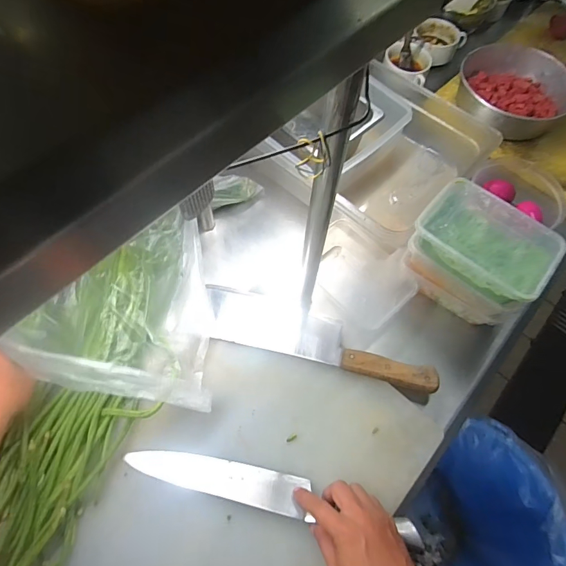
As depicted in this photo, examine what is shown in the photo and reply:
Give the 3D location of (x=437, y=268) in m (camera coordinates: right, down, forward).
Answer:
(0.220, -0.021, 0.571)

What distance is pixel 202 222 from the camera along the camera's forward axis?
68.2 cm

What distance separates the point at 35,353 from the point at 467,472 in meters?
1.022

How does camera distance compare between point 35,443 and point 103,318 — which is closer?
point 35,443

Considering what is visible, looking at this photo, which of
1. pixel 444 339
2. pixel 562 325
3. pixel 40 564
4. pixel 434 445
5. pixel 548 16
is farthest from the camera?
pixel 562 325

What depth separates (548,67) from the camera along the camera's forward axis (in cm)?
83.0

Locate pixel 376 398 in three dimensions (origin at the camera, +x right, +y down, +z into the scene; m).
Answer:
(0.129, 0.159, 0.557)

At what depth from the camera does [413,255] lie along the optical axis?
0.588 m

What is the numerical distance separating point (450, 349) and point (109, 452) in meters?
0.503

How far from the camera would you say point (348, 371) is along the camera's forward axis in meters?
0.568

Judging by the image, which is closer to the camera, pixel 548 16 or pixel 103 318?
pixel 103 318

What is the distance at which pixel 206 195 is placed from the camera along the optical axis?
565 mm

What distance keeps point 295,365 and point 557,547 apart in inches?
29.25

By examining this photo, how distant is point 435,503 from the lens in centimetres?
120.7

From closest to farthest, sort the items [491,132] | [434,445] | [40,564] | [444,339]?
[40,564] → [434,445] → [444,339] → [491,132]

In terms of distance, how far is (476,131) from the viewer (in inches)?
28.43

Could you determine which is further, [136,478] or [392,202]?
[392,202]

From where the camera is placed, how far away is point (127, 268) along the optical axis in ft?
1.980

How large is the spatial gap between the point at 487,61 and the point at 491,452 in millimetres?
876

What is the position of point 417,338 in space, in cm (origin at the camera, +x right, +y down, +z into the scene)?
(21.0, 8.7, 63.1)

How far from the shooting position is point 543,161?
787mm

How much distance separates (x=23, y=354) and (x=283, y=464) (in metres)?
0.343
